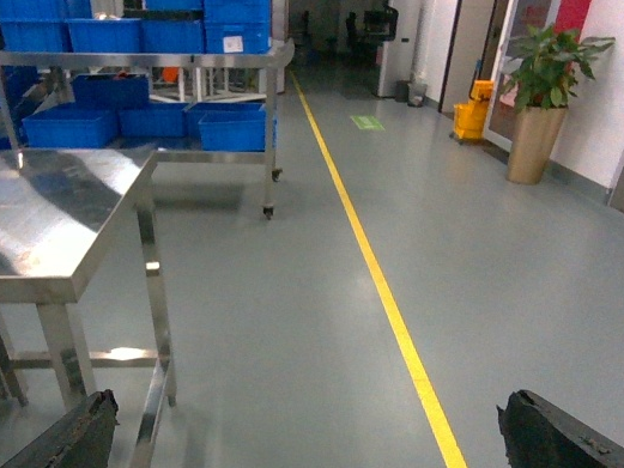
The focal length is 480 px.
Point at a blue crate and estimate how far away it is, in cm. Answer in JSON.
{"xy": [88, 41], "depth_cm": 248.1}
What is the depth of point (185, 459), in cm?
133.5
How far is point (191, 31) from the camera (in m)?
2.52
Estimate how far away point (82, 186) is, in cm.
90.4
